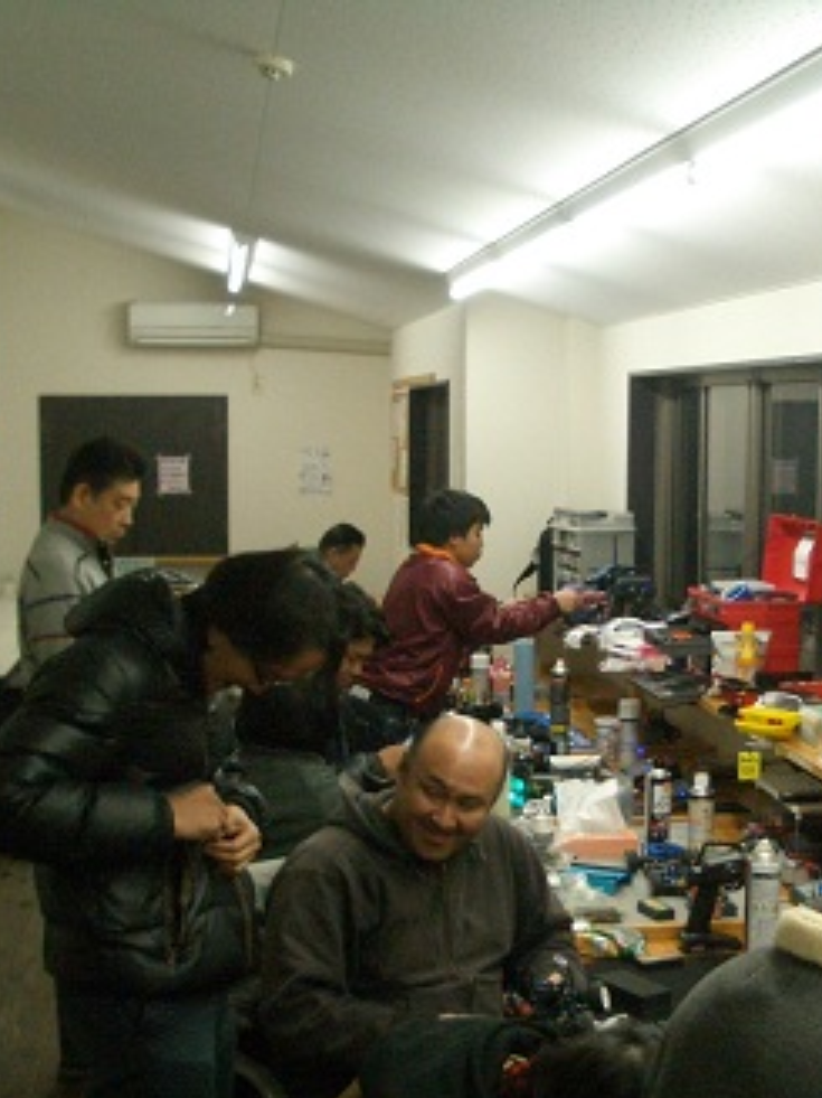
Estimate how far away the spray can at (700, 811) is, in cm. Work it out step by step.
Edge pixels: (701, 770), (700, 851)
True size ~ 20.0 cm
Apparent size = sqrt((701 - 700)**2 + (851 - 770)**2) = 81 px
Focal length ~ 1740 px
Distance from the camera = focal length * true size / apparent size = 1740 * 20.0 / 81 = 429.6 cm
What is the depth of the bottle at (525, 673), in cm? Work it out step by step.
Edge pixels: (524, 639), (524, 716)
True size ~ 24.6 cm
Apparent size = 716 - 639 = 77 px
Distance from the camera = focal length * true size / apparent size = 1740 * 24.6 / 77 = 555.9 cm
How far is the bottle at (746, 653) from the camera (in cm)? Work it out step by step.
Edge pixels: (748, 621), (748, 684)
True size ~ 17.6 cm
Apparent size = 684 - 621 = 63 px
Distance from the camera = focal length * true size / apparent size = 1740 * 17.6 / 63 = 486.1 cm
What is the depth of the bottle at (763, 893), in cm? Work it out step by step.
Edge pixels: (764, 837), (762, 945)
True size ~ 19.1 cm
Apparent size = sqrt((764 - 762)**2 + (945 - 837)**2) = 108 px
Distance from the camera = focal length * true size / apparent size = 1740 * 19.1 / 108 = 307.7 cm
